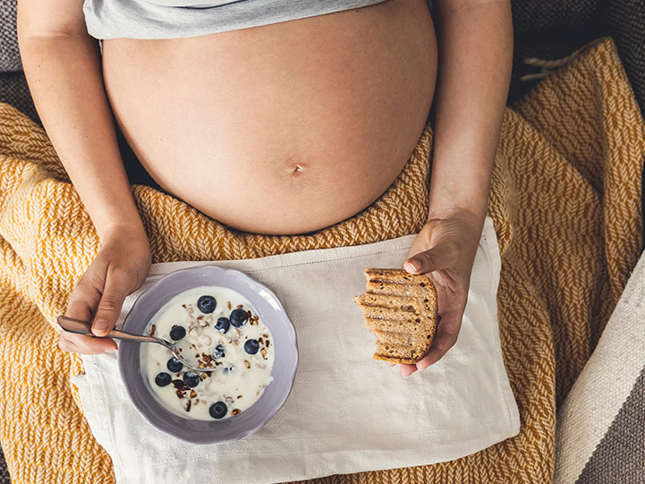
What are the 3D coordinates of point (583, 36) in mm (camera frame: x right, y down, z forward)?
(534, -421, 1328)

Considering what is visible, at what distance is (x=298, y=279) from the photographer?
0.89 m

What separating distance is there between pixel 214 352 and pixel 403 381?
0.27 metres

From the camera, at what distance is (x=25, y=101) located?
1.21m

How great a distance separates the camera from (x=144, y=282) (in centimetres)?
84

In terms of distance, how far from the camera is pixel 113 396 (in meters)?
0.82

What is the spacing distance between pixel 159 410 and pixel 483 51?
0.69 m

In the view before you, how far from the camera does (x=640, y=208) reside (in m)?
1.09

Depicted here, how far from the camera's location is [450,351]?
36.3 inches

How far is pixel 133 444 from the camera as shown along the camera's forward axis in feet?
2.65

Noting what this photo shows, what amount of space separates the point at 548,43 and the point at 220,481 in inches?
41.8

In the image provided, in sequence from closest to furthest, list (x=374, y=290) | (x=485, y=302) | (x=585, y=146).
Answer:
1. (x=374, y=290)
2. (x=485, y=302)
3. (x=585, y=146)

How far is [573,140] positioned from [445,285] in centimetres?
51

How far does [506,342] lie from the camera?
1027 mm

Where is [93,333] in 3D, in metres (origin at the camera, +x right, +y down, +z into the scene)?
(-0.26, 0.10, 0.72)

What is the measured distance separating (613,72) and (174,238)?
813mm

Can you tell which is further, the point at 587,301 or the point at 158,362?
the point at 587,301

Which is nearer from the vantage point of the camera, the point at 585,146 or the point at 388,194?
the point at 388,194

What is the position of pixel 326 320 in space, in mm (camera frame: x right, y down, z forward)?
(5, 109, 889)

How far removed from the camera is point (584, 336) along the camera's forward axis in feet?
3.54

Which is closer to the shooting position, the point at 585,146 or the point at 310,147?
the point at 310,147

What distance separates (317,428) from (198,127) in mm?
433

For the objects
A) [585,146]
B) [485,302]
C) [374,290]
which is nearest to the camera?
[374,290]
